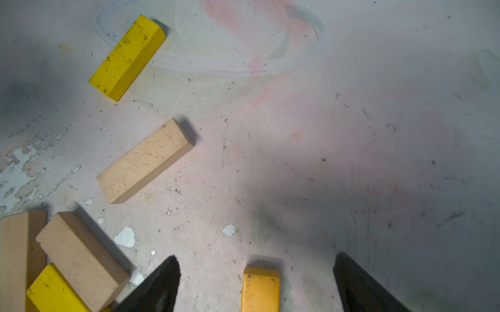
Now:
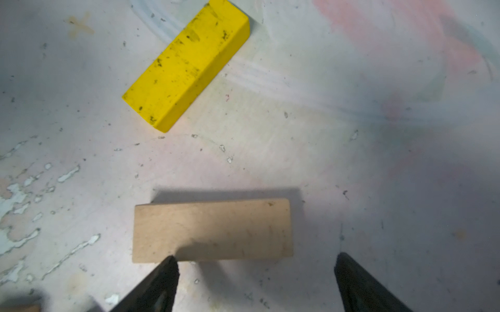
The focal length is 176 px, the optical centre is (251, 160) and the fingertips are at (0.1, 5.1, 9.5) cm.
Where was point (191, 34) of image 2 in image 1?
[126, 40]
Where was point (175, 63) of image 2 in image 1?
[117, 58]
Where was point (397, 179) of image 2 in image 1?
[258, 107]
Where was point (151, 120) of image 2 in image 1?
[104, 91]
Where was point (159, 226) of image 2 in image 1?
[114, 156]
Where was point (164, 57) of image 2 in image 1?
[111, 55]
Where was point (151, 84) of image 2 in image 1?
[104, 72]
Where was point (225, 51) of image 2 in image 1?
[147, 47]
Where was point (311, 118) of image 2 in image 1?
[205, 79]
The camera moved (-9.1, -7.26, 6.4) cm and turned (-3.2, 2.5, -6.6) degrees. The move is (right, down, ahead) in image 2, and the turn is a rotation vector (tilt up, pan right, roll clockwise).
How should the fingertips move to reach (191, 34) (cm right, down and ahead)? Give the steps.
Same point in image 1: (126, 40)
Lens distortion: small
Without the rotation = (126, 40) rotated by (3.2, -2.5, 6.6) degrees = (125, 5)
Shift in x = 125 - 191 = -66 px
Pixels from centre = 125 - 251 = -126 px
Depth = (focal length × move right - pixels from centre × move ahead) / shift = (176 × (-9.1) - (-126) × 6.4) / (-66) = (-1601.6 - (-806.4)) / (-66) = -795.2 / (-66) = 12.0 cm
Right of the camera ≈ -4.2 cm
Down from the camera ≈ -8.1 cm
From the fingertips = (right, down, depth) - fingertips = (-4.2, -8.1, 12.0) - (0.1, 5.1, 9.5) = (-4.3, -13.2, 2.5) cm
Between the fingers? no
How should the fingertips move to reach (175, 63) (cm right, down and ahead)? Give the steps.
Same point in image 1: (117, 58)
Lens distortion: small
Without the rotation = (117, 58) rotated by (3.2, -2.5, 6.6) degrees = (113, 24)
Shift in x = 113 - 175 = -62 px
Pixels from centre = 113 - 251 = -138 px
Depth = (focal length × move right - pixels from centre × move ahead) / shift = (176 × (-9.1) - (-138) × 6.4) / (-62) = (-1601.6 - (-883.2)) / (-62) = -718.4 / (-62) = 11.6 cm
Right of the camera ≈ -5.0 cm
Down from the camera ≈ -6.0 cm
From the fingertips = (right, down, depth) - fingertips = (-5.0, -6.0, 11.6) - (0.1, 5.1, 9.5) = (-5.1, -11.1, 2.1) cm
Between the fingers? no
